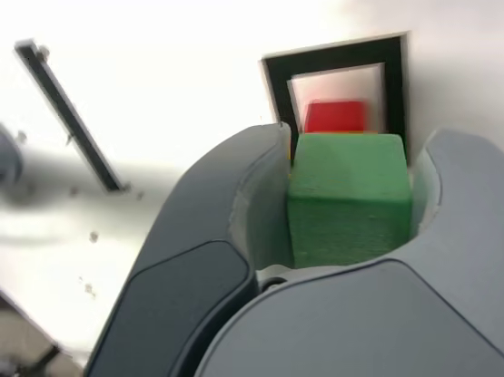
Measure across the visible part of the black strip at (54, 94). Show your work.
True size ≈ 14.7 cm
Edges: (21, 42), (115, 191)
Apparent size = √((115 − 21)² + (191 − 42)²) = 176 px
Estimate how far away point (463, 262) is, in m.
0.060
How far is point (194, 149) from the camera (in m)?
0.302
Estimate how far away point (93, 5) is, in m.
0.243
